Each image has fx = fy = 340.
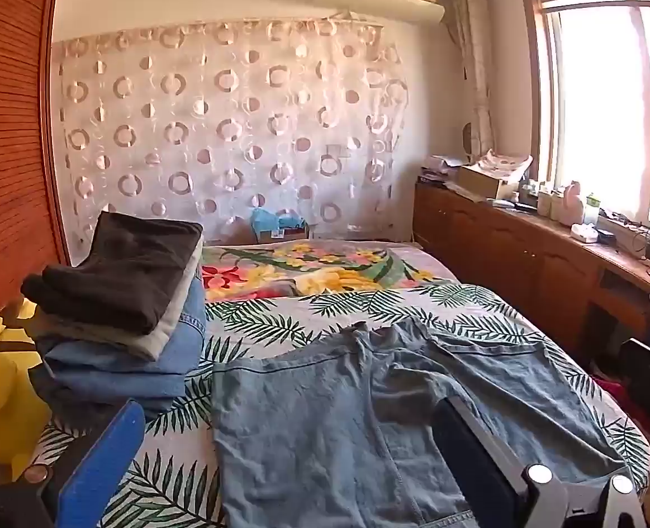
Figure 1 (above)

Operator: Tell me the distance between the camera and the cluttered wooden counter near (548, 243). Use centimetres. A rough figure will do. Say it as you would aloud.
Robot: One hundred thirty-six centimetres.
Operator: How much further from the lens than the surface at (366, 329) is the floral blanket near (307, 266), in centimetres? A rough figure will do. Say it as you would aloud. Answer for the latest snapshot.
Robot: Ninety-two centimetres.
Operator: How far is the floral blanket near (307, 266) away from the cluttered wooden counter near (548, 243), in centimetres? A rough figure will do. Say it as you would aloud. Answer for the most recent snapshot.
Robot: One hundred ten centimetres.
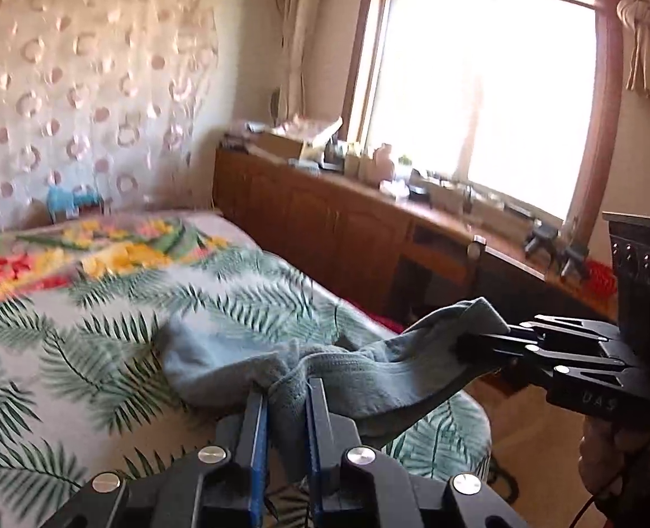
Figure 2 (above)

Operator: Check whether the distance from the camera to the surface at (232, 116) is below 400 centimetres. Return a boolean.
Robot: True
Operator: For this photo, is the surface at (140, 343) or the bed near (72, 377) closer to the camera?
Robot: The bed near (72, 377).
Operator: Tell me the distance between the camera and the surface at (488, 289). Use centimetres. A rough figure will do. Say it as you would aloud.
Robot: Seventy-three centimetres.
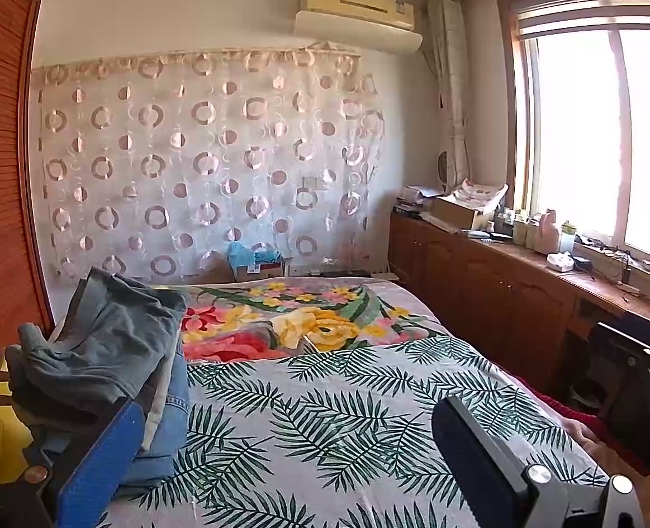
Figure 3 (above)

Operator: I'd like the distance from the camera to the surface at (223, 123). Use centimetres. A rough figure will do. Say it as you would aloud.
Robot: One hundred ninety-six centimetres.
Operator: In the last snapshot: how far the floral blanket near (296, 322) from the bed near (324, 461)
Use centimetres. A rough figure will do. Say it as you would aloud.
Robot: Ninety centimetres.
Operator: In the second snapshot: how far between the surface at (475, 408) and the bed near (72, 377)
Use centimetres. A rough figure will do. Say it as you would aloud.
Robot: Forty-four centimetres.
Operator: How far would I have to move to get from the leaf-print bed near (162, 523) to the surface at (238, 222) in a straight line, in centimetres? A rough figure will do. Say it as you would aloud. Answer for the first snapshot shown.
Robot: Two hundred eight centimetres.
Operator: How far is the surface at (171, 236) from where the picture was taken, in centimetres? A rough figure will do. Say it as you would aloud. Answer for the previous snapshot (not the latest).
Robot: One hundred twenty-four centimetres.
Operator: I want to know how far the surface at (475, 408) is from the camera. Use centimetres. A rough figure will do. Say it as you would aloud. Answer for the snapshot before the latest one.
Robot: Thirty-five centimetres.
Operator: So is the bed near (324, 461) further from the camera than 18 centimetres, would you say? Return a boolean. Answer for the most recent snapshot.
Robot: True
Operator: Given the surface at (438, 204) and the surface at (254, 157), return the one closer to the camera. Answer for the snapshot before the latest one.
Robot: The surface at (438, 204).
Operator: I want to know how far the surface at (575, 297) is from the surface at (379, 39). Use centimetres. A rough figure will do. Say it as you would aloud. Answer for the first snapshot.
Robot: One hundred ninety-two centimetres.
